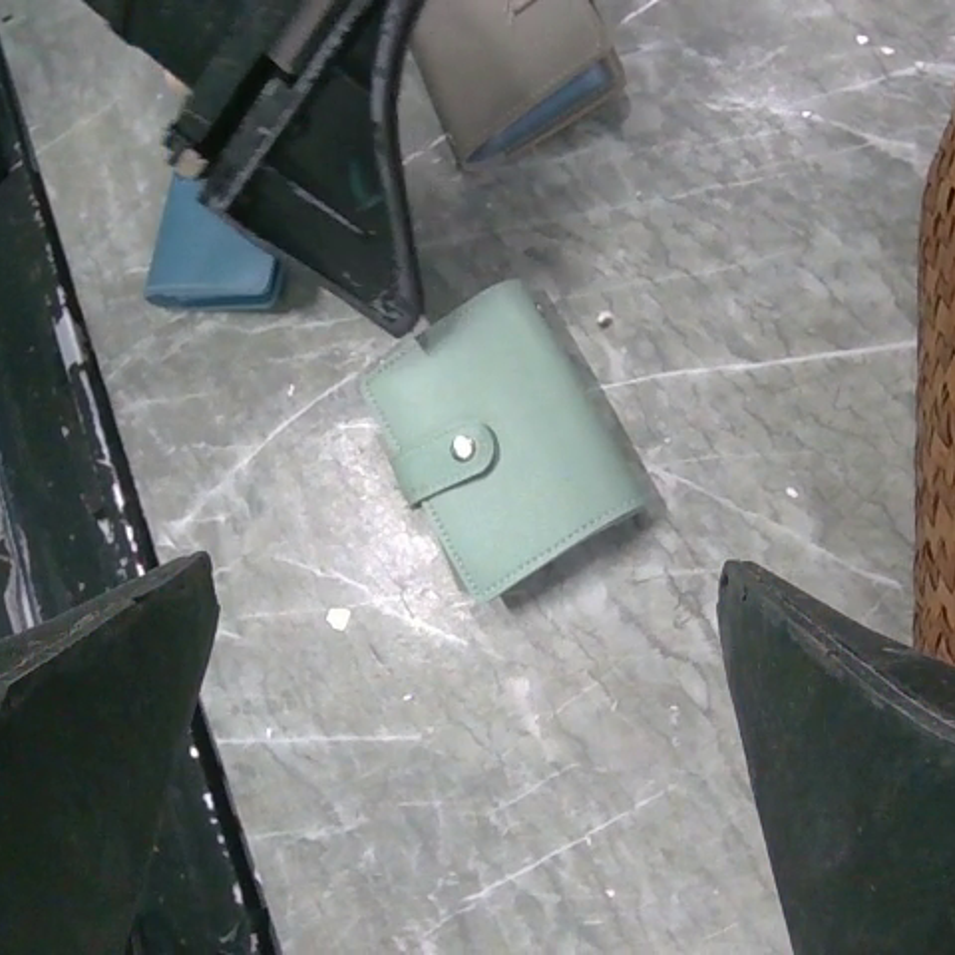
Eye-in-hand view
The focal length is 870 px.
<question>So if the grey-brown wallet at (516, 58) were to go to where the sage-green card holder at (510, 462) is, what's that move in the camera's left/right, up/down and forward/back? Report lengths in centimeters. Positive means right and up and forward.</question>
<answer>[-0.3, -16.7, -3.4]</answer>
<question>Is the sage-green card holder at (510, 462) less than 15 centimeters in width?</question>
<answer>Yes</answer>
